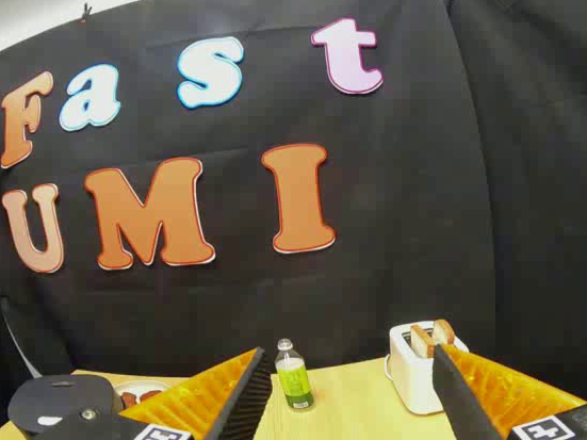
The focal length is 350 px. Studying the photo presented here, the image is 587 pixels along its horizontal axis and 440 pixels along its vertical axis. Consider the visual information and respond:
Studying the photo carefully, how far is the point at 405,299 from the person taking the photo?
0.913 meters

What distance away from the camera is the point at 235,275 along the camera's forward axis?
90.1 cm

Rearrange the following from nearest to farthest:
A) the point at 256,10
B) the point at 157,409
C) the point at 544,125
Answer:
the point at 157,409
the point at 544,125
the point at 256,10

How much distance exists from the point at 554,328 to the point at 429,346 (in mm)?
475

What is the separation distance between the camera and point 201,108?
0.873 meters

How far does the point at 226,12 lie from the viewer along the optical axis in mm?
858

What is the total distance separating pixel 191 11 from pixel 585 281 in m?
1.423

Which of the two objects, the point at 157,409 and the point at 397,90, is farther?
the point at 397,90

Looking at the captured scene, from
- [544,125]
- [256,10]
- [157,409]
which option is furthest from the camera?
[256,10]

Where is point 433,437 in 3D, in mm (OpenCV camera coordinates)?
(224, 447, 449)

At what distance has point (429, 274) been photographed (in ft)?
2.979

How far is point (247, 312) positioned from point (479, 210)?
0.752 metres

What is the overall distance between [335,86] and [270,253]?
1.806ft

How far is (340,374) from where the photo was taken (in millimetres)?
801

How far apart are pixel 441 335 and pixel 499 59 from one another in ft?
2.901

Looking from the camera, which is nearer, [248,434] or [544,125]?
[248,434]

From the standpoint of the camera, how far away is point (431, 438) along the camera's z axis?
0.446 metres

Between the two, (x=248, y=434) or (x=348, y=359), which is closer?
(x=248, y=434)

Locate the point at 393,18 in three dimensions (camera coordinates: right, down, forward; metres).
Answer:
(0.299, -0.736, 0.878)

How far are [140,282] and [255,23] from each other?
3.021 feet

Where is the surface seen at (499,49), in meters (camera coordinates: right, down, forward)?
(0.597, -0.579, 0.754)

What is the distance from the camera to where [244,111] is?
875mm

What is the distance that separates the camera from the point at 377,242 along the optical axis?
2.963 ft
